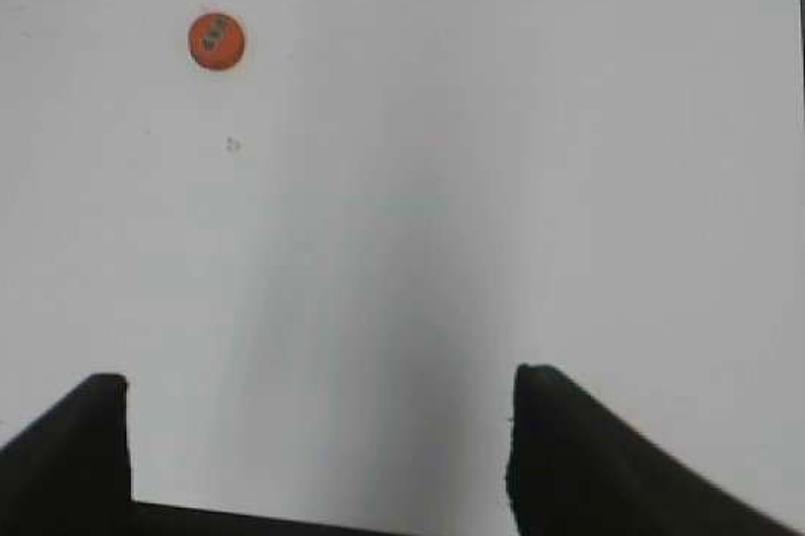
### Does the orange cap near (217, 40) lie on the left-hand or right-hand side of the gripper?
Hmm, left.

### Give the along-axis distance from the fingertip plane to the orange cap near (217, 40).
12 in or so.

